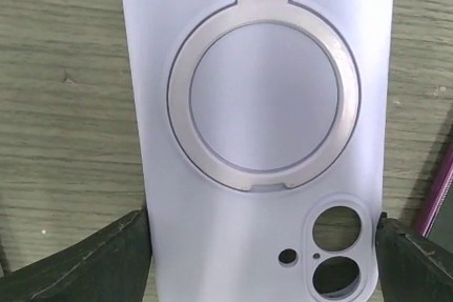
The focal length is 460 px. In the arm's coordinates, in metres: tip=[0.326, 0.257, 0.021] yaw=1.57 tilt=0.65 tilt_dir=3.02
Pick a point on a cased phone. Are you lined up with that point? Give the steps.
Cased phone: pixel (258, 0)
Going straight down, the gripper lands at: (262, 226)
Gap right in the image ≈ -0.002 m
Gap up in the image ≈ 0.069 m
Image right, in the arm's axes = (cos(yaw), sin(yaw)) = (cos(1.57), sin(1.57)) = (0.001, 1.000)
Image up, in the arm's axes = (-sin(yaw), cos(yaw)) = (-1.000, 0.001)
Move = gap right · image right + gap up · image up = -0.002 · (0.001, 1.000) + 0.069 · (-1.000, 0.001) = (-0.069, -0.002) m
Goal = tip + move = (0.326, 0.257) + (-0.069, -0.002) = (0.257, 0.255) m
Length of the move = √((-0.069)² + (-0.002)²) = 0.069 m
Lined up (within 0.02 m)? 0.069 ≥ 0.02, so no
